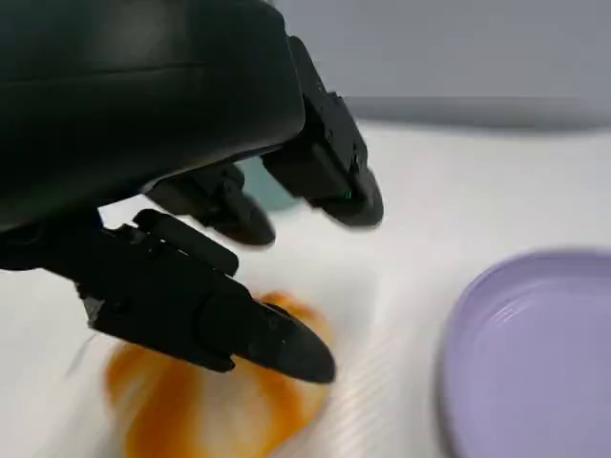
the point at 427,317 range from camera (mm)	253
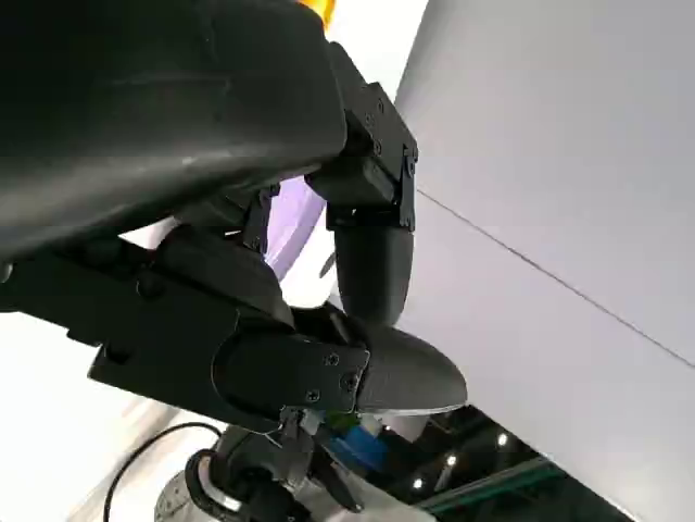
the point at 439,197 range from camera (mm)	621
